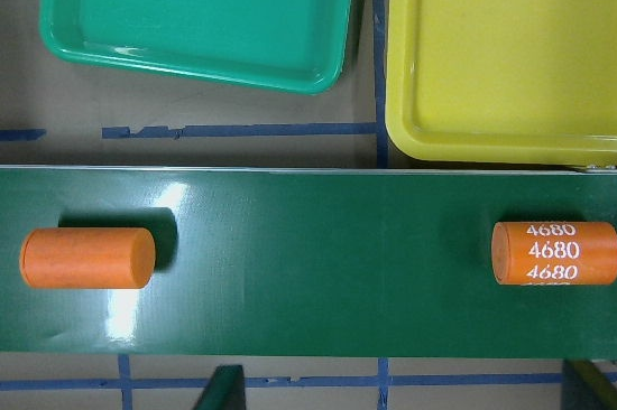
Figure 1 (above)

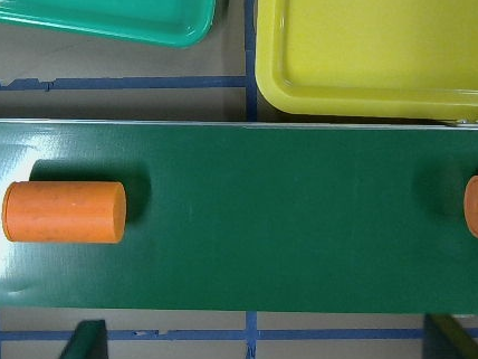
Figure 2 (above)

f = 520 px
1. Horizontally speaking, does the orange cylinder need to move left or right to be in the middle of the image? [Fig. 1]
left
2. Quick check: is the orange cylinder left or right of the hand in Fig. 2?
left
